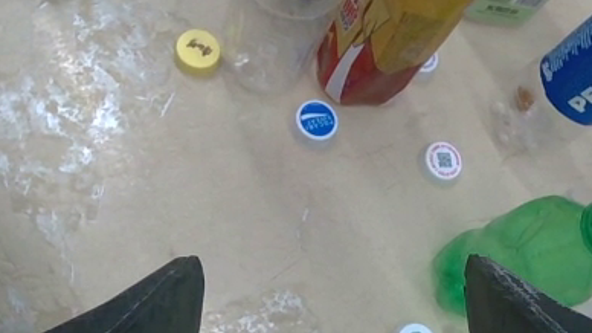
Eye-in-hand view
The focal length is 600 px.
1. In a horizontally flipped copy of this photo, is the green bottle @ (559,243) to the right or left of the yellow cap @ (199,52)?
Left.
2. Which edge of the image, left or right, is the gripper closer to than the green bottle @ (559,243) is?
Left.
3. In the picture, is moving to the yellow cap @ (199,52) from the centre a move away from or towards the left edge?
Towards.
